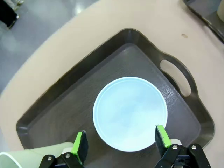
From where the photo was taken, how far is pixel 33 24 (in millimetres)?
1594

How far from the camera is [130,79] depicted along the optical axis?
194 mm

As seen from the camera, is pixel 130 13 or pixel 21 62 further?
pixel 21 62

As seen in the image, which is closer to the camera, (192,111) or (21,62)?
(192,111)

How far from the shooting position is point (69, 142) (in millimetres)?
233

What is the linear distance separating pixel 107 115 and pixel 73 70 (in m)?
0.122

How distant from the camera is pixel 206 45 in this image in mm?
232

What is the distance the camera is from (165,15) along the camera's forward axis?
0.869 ft

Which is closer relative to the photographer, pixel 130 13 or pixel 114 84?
pixel 114 84

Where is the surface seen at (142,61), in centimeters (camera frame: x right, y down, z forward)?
(6.3, -5.0, 25.3)

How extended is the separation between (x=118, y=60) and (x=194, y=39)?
0.188 m

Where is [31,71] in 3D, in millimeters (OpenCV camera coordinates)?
(-228, -41, 311)

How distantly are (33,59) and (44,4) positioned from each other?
6.852 ft

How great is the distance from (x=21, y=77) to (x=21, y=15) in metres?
2.461

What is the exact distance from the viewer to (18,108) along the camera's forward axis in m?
0.299

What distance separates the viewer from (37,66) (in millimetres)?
309

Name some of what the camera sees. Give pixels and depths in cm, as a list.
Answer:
- round light blue bowl (130, 114): 18.8 cm
- dark rectangular tray (52, 115): 26.7 cm

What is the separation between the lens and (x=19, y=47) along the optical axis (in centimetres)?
155.6
